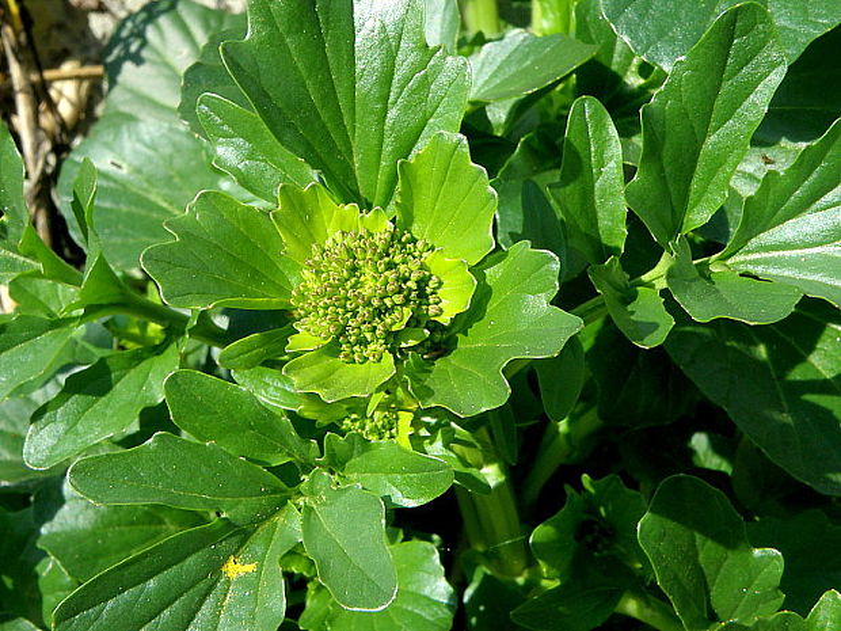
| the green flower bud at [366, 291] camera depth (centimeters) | 28.5 |
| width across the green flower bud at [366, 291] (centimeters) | 3.1 |
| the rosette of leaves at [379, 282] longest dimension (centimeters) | 8.7 |
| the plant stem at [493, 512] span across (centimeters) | 1.3 |
